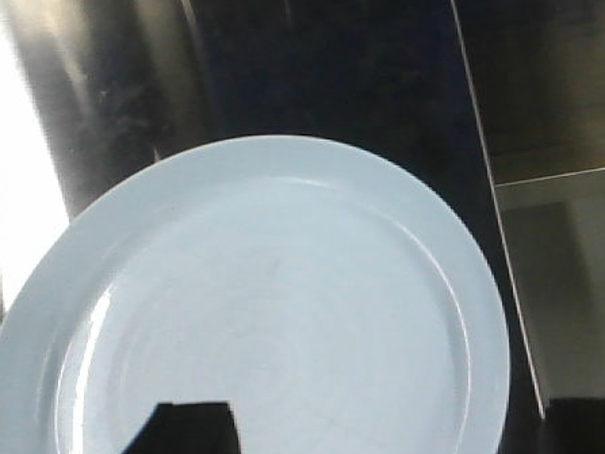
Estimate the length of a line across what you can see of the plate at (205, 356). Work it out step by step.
Physical size ≈ 18.5 cm
Opposite edges: (15, 301), (499, 441)
Size in pixels = √((499 - 15)² + (441 - 301)²) = 504 px
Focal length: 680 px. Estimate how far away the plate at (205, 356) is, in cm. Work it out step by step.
Depth = focal length · physical size / size in pixels = 680 · 18.5 / 504 = 25.0 cm
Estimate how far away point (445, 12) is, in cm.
32.1
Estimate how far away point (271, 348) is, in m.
0.255
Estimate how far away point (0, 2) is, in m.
0.365
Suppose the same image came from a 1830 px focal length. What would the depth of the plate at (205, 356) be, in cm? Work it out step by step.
Depth = focal length · physical size / size in pixels = 1830 · 18.5 / 504 = 67.2 cm
